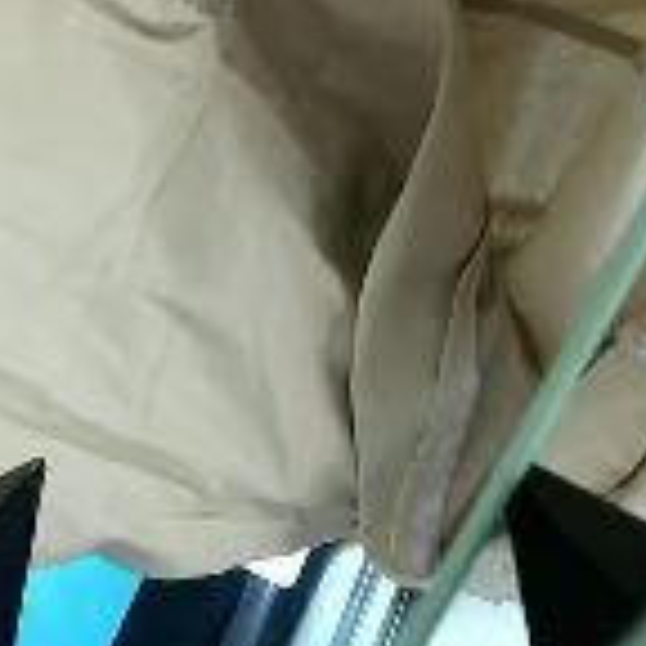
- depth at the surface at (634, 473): 39.6 centimetres.
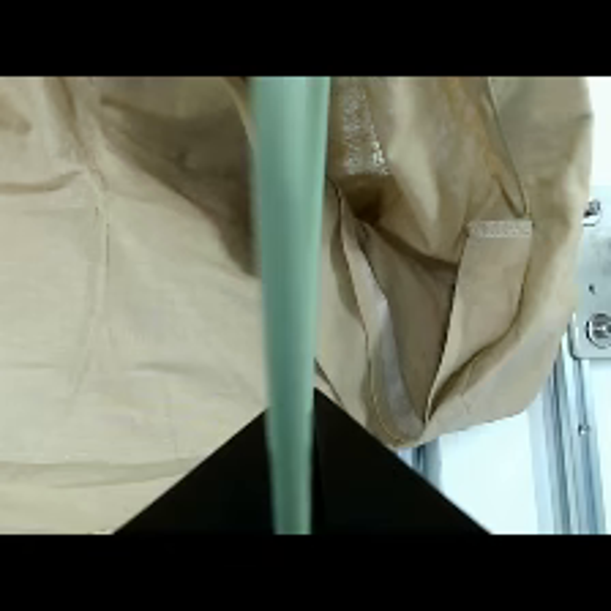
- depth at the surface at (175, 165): 31.1 centimetres.
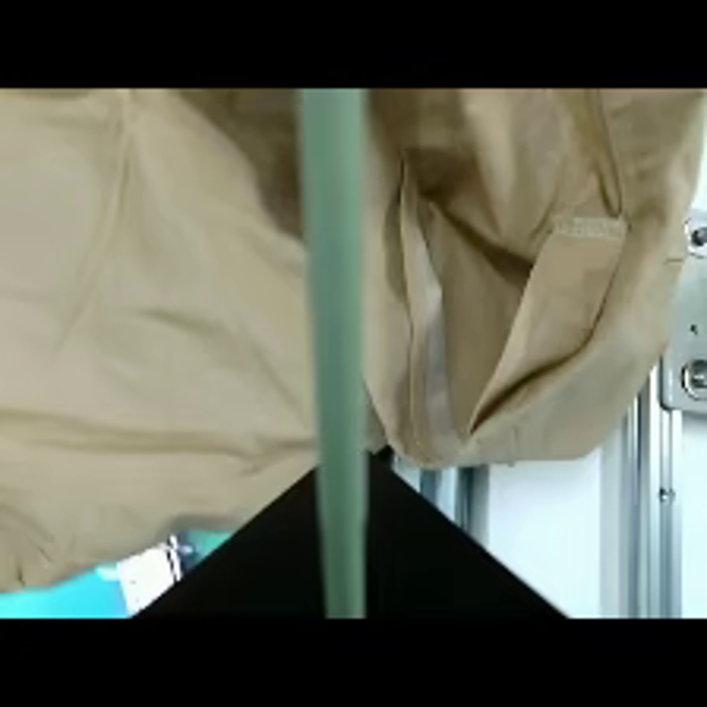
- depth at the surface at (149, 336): 29.1 centimetres.
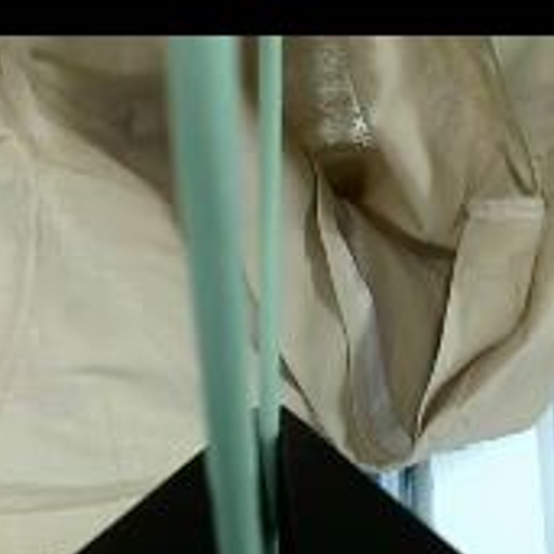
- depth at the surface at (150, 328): 29.5 centimetres.
